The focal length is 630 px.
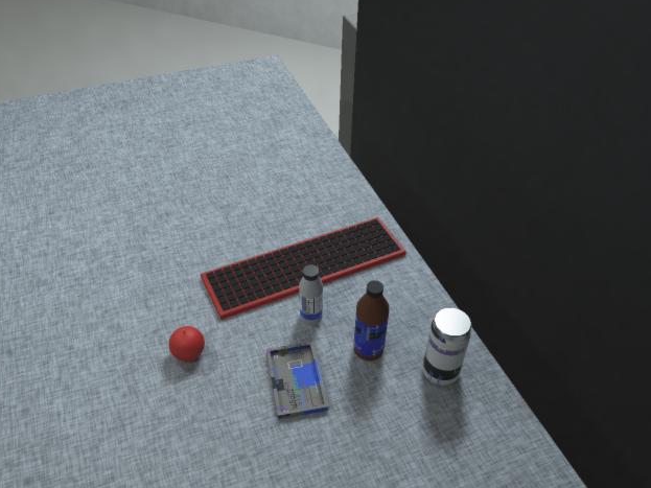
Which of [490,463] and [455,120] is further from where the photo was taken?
[455,120]

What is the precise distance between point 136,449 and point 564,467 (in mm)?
724

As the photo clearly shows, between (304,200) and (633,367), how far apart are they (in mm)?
817

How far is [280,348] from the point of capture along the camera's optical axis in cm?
120.0

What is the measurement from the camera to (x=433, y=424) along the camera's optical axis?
1102mm

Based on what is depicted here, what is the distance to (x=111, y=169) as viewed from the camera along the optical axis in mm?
1612

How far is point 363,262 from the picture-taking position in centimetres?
136.7

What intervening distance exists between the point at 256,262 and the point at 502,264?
26.59 inches

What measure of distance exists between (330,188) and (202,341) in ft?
1.852

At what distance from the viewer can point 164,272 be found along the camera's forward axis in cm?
135.8

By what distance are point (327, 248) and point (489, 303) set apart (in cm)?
60.2

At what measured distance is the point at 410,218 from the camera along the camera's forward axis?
211.0cm

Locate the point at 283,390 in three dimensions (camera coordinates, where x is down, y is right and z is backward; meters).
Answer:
(0.268, -0.076, -1.146)

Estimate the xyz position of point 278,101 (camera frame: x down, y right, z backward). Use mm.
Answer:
(-419, -139, -1858)

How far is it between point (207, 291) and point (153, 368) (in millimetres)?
206

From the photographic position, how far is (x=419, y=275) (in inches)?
53.61

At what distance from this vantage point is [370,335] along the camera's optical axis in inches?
45.06

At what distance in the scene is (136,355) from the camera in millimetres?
1201

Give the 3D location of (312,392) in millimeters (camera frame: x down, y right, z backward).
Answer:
(271, -23, -1143)
